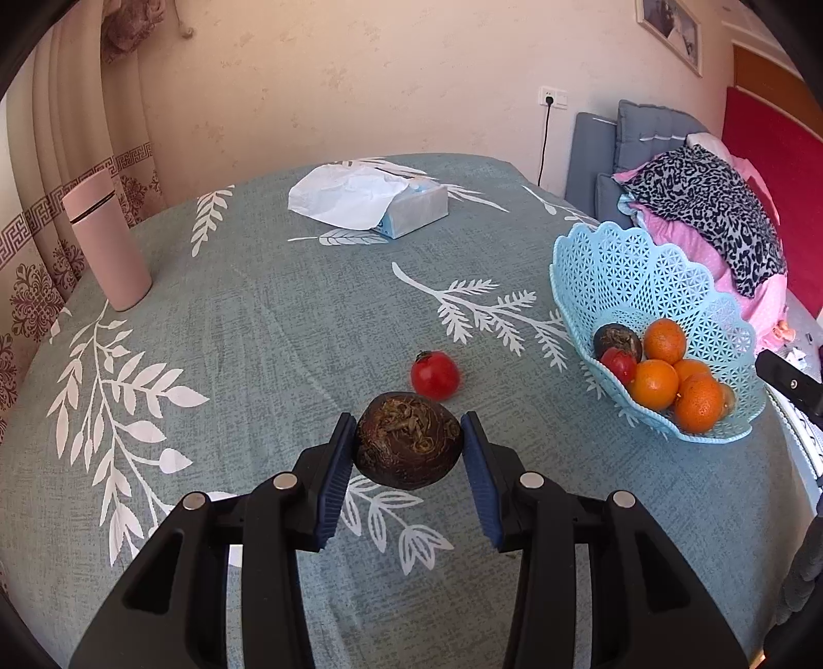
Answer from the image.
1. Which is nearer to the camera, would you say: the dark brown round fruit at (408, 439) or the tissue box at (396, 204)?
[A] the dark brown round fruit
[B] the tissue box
[A] the dark brown round fruit
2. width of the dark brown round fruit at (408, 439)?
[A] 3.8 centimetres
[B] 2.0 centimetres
[A] 3.8 centimetres
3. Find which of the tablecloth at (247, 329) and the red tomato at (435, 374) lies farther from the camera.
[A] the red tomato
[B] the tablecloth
[B] the tablecloth
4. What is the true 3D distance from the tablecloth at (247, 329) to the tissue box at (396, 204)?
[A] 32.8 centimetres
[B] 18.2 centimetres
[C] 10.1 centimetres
[B] 18.2 centimetres
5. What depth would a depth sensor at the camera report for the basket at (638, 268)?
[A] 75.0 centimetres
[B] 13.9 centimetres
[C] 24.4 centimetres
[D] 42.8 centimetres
[C] 24.4 centimetres
